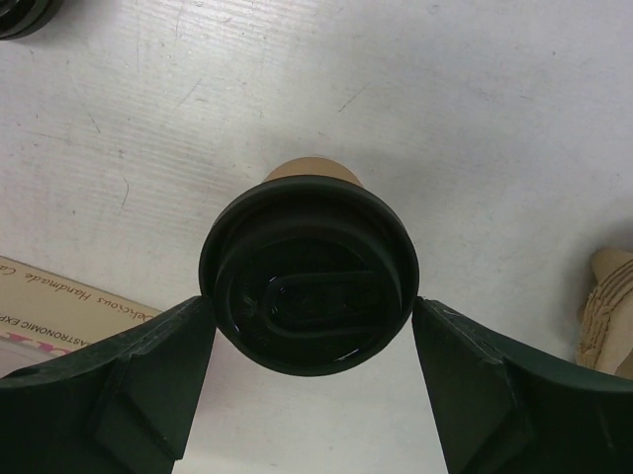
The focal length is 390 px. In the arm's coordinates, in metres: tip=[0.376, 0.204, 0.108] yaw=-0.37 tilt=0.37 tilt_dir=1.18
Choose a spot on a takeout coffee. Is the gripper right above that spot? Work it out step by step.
Takeout coffee: pixel (309, 286)
Where the gripper would land: (306, 284)
Error right in the picture: about 0.001 m
Error up in the picture: about 0.003 m
Picture right, in the arm's axes = (cos(yaw), sin(yaw)) = (cos(-0.37), sin(-0.37)) = (0.932, -0.362)
Picture up, in the arm's axes = (-sin(yaw), cos(yaw)) = (0.362, 0.932)
Move = error right * picture right + error up * picture up = 0.001 * (0.932, -0.362) + 0.003 * (0.362, 0.932) = (0.002, 0.002) m
New position = tip + move = (0.376, 0.204) + (0.002, 0.002) = (0.378, 0.206) m
Distance to move = sqrt(0.002^2 + 0.002^2) = 0.003 m
Lined up (within 0.02 m)? 0.003 < 0.02, so yes
